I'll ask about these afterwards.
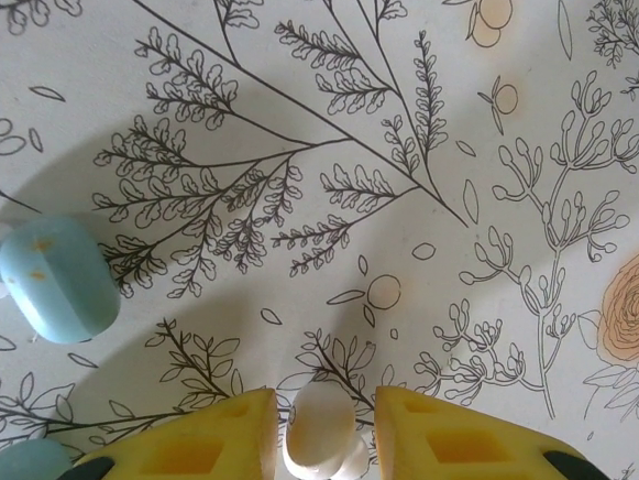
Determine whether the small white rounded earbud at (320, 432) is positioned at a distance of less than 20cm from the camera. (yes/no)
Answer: Yes
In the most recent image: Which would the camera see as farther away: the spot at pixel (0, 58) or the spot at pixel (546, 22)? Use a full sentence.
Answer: When the spot at pixel (0, 58) and the spot at pixel (546, 22) are compared by camera distance, the farther is the spot at pixel (546, 22).
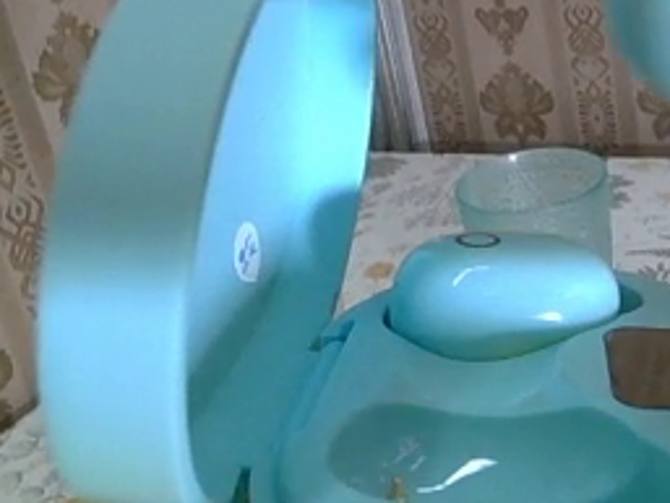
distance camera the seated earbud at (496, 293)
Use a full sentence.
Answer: Relative to the camera, the seated earbud at (496, 293) sits at a depth of 8.6cm.
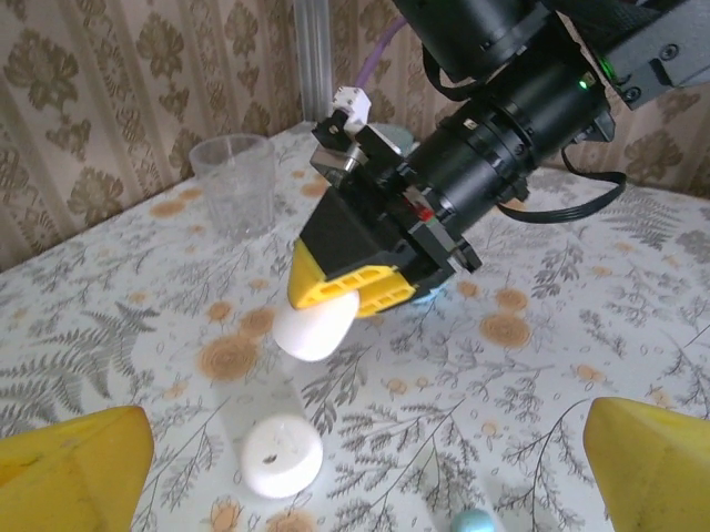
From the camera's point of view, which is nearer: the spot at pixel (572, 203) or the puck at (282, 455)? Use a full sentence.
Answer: Looking at the spot at pixel (572, 203) and the puck at (282, 455), the camera sits closer to the puck at (282, 455).
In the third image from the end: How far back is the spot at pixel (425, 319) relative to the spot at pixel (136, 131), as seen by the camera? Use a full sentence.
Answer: Measured from the camera, the spot at pixel (425, 319) sits behind the spot at pixel (136, 131) by 3.2cm.
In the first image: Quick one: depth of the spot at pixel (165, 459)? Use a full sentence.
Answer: The z-distance from the camera to the spot at pixel (165, 459) is 6.8cm.
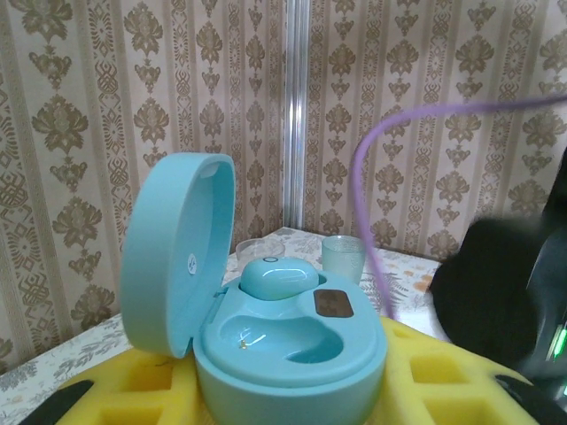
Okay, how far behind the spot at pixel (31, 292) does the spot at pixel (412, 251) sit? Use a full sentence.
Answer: Taking the spot at pixel (31, 292) as the reference, the spot at pixel (412, 251) is farther away by 39.3cm.
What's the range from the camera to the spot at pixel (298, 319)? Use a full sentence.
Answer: Measured from the camera, the spot at pixel (298, 319) is 7.3cm away.
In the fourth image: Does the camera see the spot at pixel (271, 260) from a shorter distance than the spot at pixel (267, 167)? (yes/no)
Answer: Yes
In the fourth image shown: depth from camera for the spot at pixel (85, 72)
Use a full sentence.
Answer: Along the camera's viewing axis, the spot at pixel (85, 72) is 46.3cm out.
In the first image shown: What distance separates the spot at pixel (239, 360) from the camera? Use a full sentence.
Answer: As far as I can tell, the spot at pixel (239, 360) is 9.4cm from the camera.
